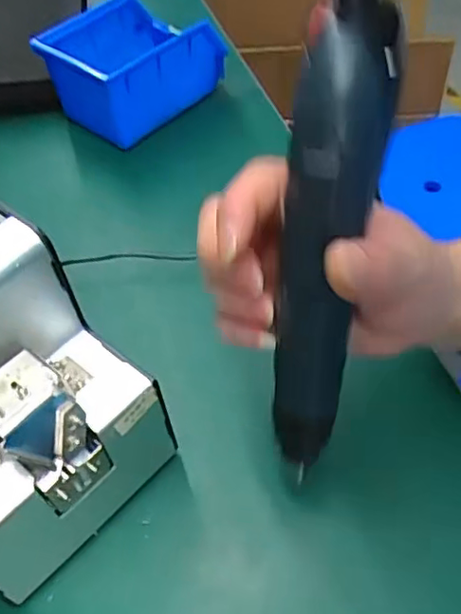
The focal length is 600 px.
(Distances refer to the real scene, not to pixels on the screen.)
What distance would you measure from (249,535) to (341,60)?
232mm

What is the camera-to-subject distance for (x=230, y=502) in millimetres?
331

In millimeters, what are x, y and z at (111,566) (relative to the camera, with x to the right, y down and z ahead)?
(-66, 143, 311)

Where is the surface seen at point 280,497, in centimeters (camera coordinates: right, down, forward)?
(2.9, 10.9, 32.9)

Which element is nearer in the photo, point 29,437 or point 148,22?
point 29,437

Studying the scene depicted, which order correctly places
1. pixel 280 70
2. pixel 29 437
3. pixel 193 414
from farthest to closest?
pixel 280 70 > pixel 193 414 > pixel 29 437

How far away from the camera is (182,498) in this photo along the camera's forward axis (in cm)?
33.5

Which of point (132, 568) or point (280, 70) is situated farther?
point (280, 70)

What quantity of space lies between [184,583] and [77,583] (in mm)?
58

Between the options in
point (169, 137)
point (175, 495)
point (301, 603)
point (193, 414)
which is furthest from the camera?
point (169, 137)

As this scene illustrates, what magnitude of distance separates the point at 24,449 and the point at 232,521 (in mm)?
125

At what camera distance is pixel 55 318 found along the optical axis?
31.9 centimetres

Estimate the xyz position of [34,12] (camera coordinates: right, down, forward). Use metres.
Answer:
(-0.201, -0.296, 0.660)

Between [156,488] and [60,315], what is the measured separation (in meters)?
0.11

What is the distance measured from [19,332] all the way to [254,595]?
0.18 m

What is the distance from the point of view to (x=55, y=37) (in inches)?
21.55

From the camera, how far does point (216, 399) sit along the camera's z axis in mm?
380

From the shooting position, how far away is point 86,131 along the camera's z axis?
1.899 ft

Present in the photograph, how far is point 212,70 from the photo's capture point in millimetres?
579

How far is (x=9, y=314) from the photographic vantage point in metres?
0.30

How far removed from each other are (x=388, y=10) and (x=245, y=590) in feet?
0.87

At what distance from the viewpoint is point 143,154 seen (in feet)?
1.82

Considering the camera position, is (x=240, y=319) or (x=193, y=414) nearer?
(x=240, y=319)
